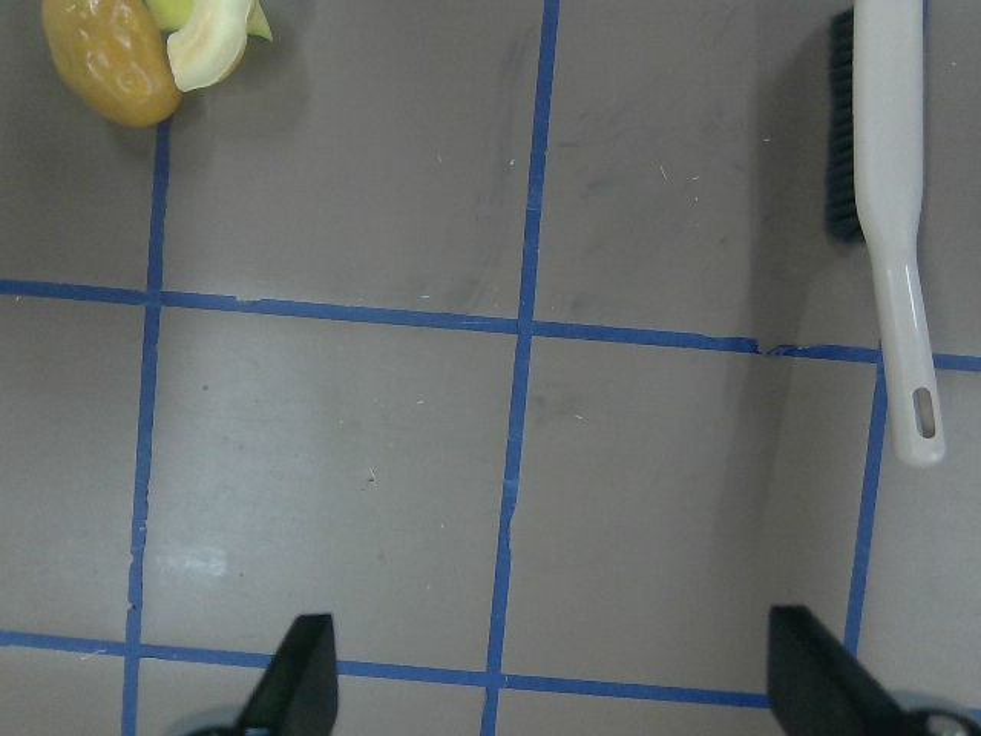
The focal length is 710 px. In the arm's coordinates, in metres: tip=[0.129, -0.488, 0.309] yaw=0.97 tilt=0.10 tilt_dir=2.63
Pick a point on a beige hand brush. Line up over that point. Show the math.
Beige hand brush: at (891, 200)
Going straight down, the gripper lands at: (518, 457)
Error right in the image ≈ 0.217 m
Error up in the image ≈ 0.152 m
Image right, in the arm's axes = (cos(yaw), sin(yaw)) = (cos(0.97), sin(0.97)) = (0.565, 0.825)
Image up, in the arm's axes = (-sin(yaw), cos(yaw)) = (-0.825, 0.565)
Move = error right × image right + error up × image up = 0.217 × (0.565, 0.825) + 0.152 × (-0.825, 0.565) = (-0.003, 0.265) m
New position = tip + move = (0.129, -0.488) + (-0.003, 0.265) = (0.126, -0.223) m
Distance to move = √((-0.003)² + 0.265²) = 0.265 m
Lined up before the move (within 0.02 m)? 0.265 ≥ 0.02, so no
